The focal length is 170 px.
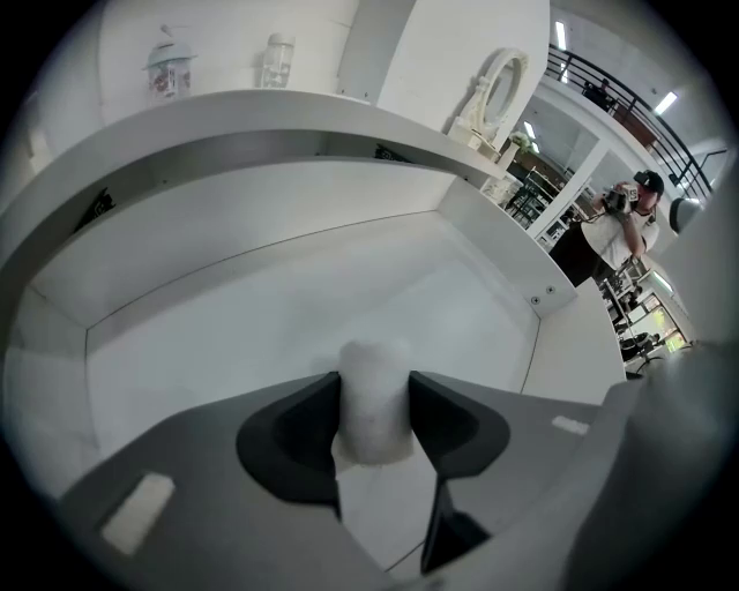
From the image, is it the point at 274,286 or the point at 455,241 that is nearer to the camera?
the point at 274,286

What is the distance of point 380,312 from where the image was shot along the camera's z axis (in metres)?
0.157

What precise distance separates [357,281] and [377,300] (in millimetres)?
27

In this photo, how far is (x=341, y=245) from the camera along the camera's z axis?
0.187 meters

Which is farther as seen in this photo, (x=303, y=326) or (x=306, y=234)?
(x=306, y=234)

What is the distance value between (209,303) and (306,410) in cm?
12.4

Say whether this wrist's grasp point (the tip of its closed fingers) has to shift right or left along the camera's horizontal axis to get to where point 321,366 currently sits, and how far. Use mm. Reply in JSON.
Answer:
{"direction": "left", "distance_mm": 44}

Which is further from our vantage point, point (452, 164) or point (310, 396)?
point (452, 164)

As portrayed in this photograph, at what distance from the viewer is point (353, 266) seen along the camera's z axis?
0.580ft

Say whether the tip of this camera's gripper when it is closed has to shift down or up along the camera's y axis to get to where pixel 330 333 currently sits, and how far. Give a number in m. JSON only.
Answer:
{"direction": "up", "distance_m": 0.021}

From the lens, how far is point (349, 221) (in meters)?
0.208

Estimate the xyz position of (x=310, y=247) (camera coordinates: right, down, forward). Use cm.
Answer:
(-6.5, -4.6, 17.3)

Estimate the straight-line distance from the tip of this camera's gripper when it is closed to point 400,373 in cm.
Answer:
2.7

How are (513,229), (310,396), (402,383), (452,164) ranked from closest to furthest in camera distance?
(310,396)
(402,383)
(513,229)
(452,164)

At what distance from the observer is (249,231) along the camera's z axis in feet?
0.441

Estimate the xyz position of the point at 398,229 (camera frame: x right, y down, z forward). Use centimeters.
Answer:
(3.8, -9.0, 23.9)

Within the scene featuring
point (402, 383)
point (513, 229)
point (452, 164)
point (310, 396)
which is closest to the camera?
point (310, 396)

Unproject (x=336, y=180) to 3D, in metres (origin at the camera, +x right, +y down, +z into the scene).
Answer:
(-0.035, -0.109, 0.152)

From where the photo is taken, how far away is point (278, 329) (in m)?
0.121

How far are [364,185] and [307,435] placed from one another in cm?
21.6

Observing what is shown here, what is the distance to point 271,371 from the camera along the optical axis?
4.10 inches

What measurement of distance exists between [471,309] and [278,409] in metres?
0.212

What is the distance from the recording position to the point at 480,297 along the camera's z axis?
21.3 centimetres

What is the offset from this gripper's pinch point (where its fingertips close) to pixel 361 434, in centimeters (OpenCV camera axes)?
(-1.3, 1.9, -3.6)

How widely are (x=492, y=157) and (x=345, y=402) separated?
1680 mm

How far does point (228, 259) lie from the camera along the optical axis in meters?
0.135

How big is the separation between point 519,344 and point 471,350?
97 millimetres
